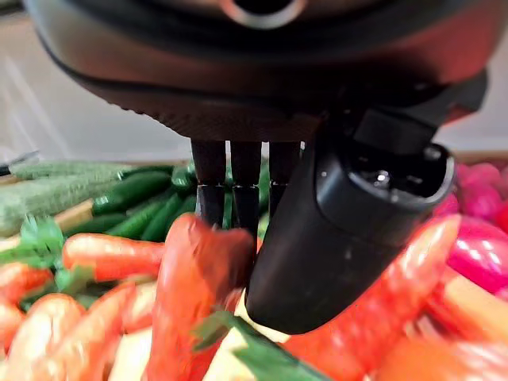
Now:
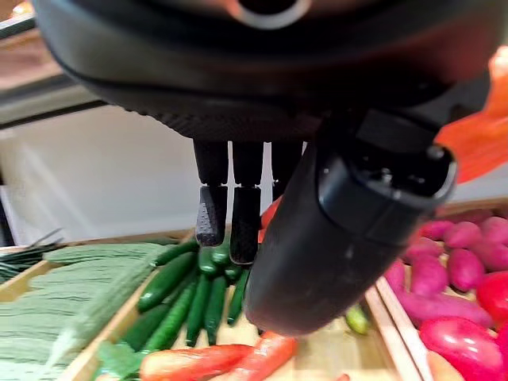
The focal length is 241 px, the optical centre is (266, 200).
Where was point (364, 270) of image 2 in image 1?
on the gripper
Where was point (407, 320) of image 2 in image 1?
hidden
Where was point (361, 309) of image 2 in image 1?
hidden
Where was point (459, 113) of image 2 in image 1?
on the gripper
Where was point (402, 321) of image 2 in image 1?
hidden
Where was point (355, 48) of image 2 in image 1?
on the gripper
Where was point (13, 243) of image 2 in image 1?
out of view
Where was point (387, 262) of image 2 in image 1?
on the gripper
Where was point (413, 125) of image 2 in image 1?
on the gripper
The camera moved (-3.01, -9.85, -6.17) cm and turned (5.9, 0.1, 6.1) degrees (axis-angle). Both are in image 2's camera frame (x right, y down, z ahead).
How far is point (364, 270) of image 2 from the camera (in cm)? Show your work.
Same point in image 1: it moves with the camera, so can't triangulate
Depth by eye ≈ 6.3 cm
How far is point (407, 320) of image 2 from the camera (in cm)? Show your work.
Same point in image 1: hidden, so can't triangulate
Depth by eye ≈ 28.6 cm
